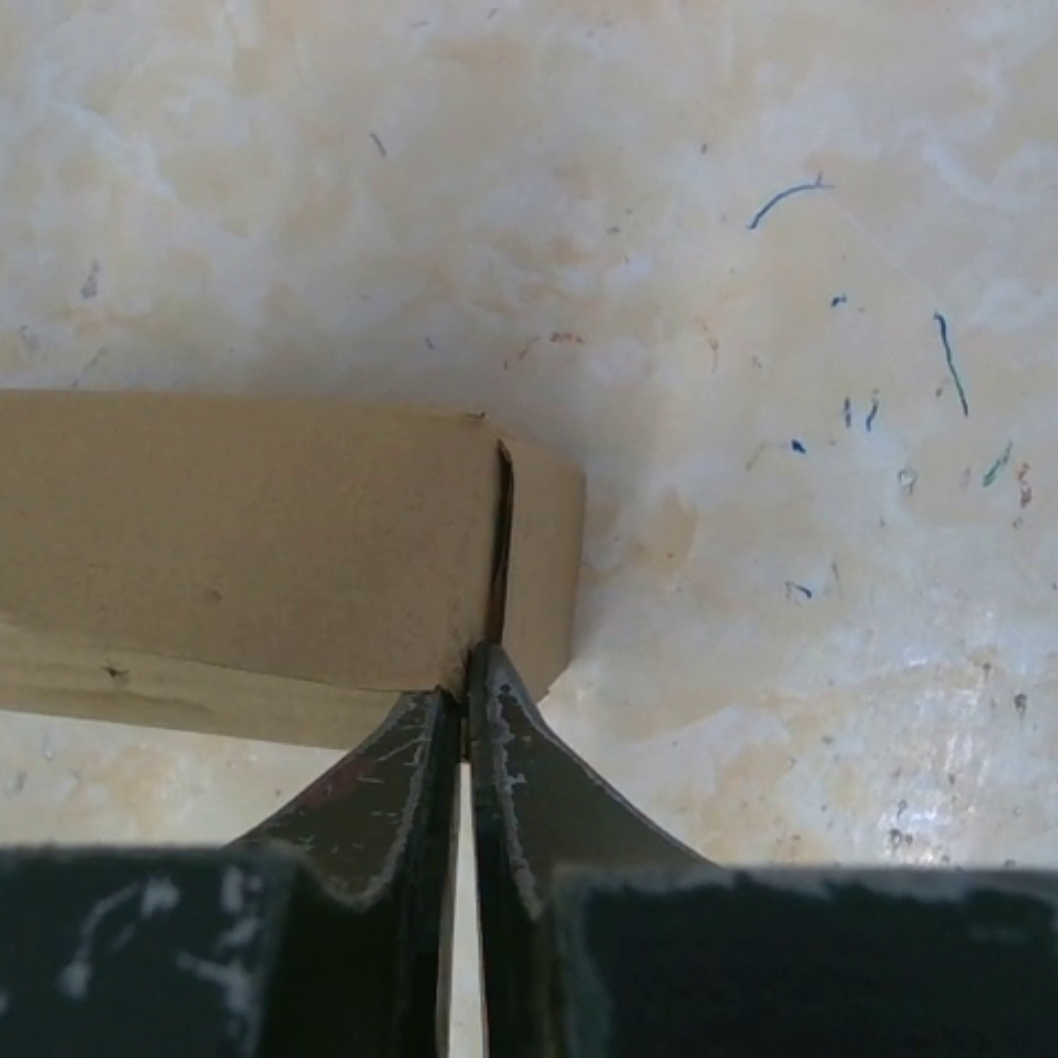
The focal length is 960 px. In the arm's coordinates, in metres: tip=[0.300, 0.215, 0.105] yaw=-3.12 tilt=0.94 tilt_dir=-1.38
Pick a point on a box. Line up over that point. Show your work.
Box: pixel (173, 560)
Spot straight below the gripper: (550, 640)
Error right in the image ≈ -0.042 m
Error up in the image ≈ 0.016 m
Image right, in the arm's axes = (cos(yaw), sin(yaw)) = (cos(-3.12), sin(-3.12)) = (-1.000, -0.022)
Image up, in the arm's axes = (-sin(yaw), cos(yaw)) = (0.022, -1.000)
Move = error right * image right + error up * image up = -0.042 * (-1.000, -0.022) + 0.016 * (0.022, -1.000) = (0.042, -0.015) m
New position = tip + move = (0.300, 0.215) + (0.042, -0.015) = (0.342, 0.200) m
Length of the move = sqrt(0.042^2 + (-0.015)^2) = 0.045 m
Lined up before the move (within 0.02 m)? 0.045 >= 0.02, so no
